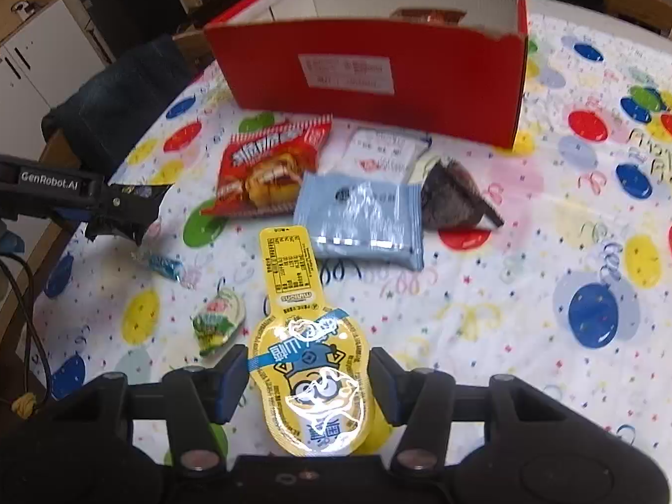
Compute the depth of the box @ x=319, y=45 in camera coordinates. In cm, please. Number only. Answer: 25.4
How long is the pale blue packet @ x=349, y=217, as best you can tell (cm)? Number only. Answer: 8.3
Can I get the width of the pale blue packet @ x=349, y=217 (cm)? Number only. Answer: 5.2
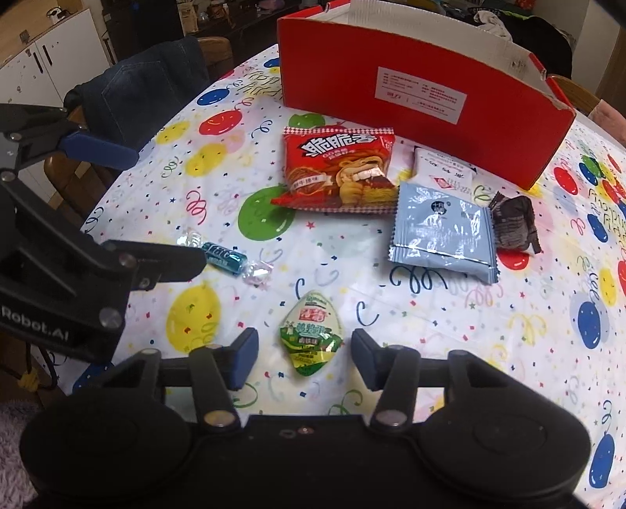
Compute the depth of the red snack bag @ x=335, y=168 in camera coordinates. In cm, please. Number only. Answer: 19.4
Can I get the width of the green-and-white egg-shaped snack packet @ x=312, y=333 (cm)? Number only. Answer: 3.4
